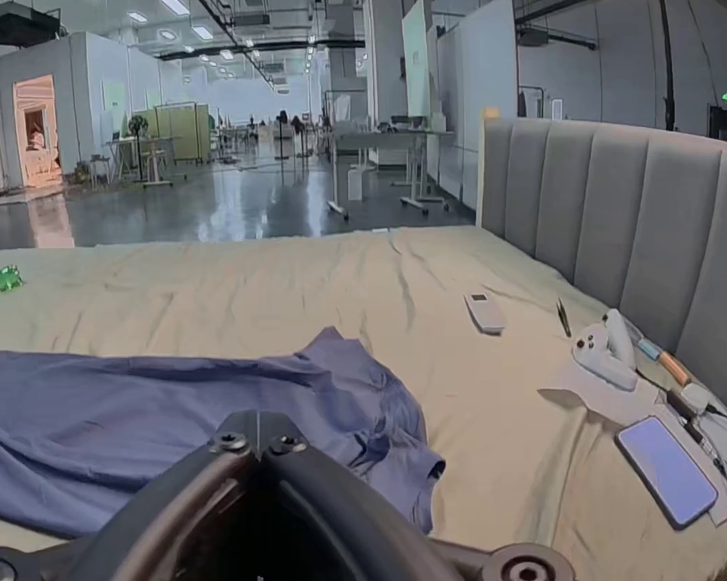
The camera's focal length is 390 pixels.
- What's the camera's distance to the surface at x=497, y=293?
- ~80.3 cm.
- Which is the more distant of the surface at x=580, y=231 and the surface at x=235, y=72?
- The surface at x=235, y=72.
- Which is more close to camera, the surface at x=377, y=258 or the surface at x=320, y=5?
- The surface at x=377, y=258.
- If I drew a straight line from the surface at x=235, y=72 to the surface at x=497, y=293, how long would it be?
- ~737.1 cm.
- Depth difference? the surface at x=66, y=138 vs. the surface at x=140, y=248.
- ~424.5 cm.
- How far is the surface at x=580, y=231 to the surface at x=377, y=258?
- ~49.6 cm.
